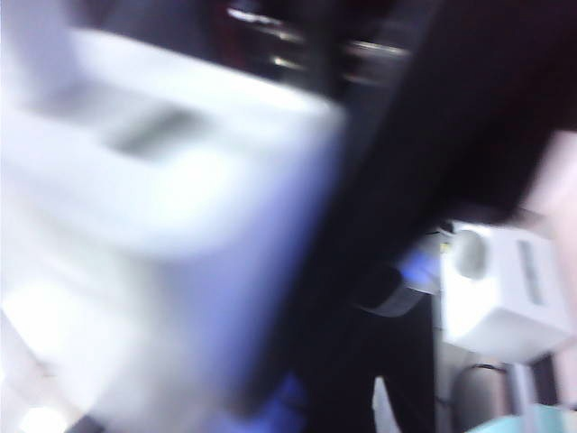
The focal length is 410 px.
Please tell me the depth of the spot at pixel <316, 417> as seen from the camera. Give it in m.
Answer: 0.413 meters
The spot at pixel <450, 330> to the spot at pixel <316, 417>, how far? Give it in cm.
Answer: 30.5 centimeters
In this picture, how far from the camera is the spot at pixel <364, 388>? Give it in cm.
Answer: 44.1 centimeters
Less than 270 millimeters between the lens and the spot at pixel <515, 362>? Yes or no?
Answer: no
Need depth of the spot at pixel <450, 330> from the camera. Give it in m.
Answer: 0.628 meters
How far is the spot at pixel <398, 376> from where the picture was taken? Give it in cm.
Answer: 46.0 centimeters
